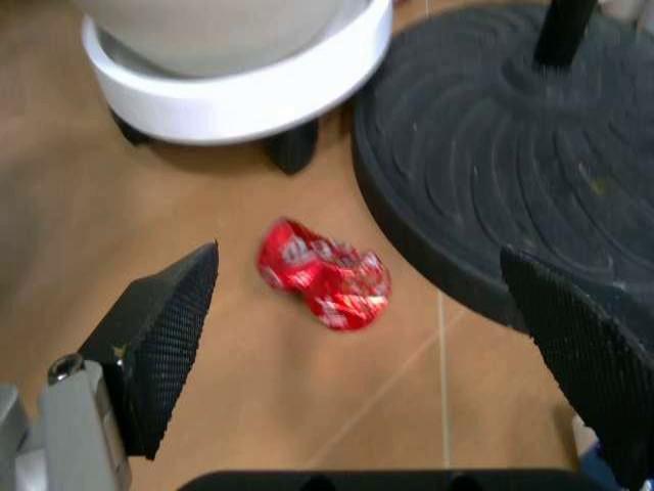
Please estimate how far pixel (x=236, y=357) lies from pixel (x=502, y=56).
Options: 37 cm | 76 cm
37 cm
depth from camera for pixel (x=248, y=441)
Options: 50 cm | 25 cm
25 cm
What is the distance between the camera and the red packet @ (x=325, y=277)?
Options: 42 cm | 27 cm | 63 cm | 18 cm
27 cm
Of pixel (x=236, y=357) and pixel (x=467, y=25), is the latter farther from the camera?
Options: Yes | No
Yes
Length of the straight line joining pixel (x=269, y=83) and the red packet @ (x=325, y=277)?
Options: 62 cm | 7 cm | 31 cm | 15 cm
15 cm
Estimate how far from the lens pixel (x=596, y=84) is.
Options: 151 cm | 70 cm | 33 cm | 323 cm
33 cm
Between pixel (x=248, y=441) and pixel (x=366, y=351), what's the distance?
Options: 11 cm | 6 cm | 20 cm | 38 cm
11 cm
